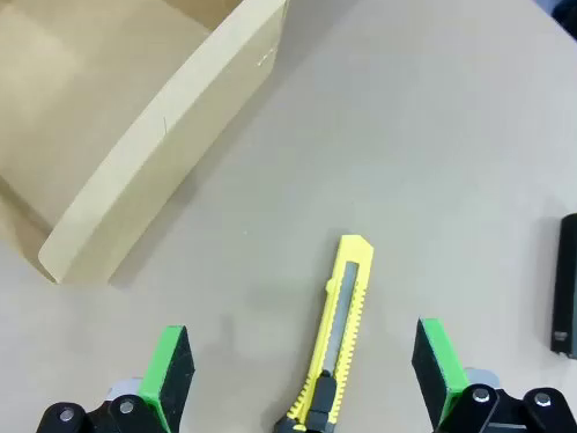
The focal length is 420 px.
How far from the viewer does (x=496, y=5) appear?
32.1cm

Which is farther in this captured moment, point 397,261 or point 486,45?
point 486,45

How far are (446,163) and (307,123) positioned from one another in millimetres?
106

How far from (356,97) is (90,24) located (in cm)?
20.7

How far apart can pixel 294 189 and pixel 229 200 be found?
4.3 cm

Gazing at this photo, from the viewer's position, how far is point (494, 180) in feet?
0.962

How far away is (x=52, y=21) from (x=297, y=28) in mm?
192

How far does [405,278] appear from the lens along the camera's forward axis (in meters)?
0.274

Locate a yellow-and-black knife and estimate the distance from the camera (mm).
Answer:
(341, 330), 258 mm

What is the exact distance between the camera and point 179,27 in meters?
0.275

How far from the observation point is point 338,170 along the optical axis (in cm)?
27.7

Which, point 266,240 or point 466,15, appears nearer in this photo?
point 266,240

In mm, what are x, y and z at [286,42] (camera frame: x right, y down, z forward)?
(-2, -126, 285)

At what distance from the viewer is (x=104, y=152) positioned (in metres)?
0.257

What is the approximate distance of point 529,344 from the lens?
28.0 cm

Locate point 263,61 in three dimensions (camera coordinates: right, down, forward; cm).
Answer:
(-1.6, -9.4, 24.3)

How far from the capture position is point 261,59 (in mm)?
240
